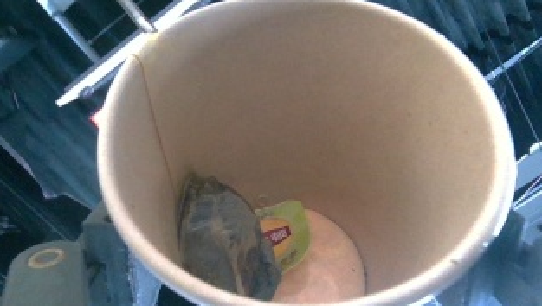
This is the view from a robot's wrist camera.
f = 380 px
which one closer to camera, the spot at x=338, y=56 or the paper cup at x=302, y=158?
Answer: The spot at x=338, y=56
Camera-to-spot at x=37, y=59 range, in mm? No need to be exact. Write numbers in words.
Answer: One thousand nine hundred seven millimetres
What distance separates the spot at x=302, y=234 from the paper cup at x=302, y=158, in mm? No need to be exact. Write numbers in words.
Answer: Thirty-one millimetres
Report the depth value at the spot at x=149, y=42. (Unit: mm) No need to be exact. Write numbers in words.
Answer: Seventy-eight millimetres
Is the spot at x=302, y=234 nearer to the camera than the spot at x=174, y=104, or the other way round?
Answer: The spot at x=174, y=104
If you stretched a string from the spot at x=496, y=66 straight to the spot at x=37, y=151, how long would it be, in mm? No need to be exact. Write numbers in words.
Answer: Two thousand six hundred seventy-three millimetres
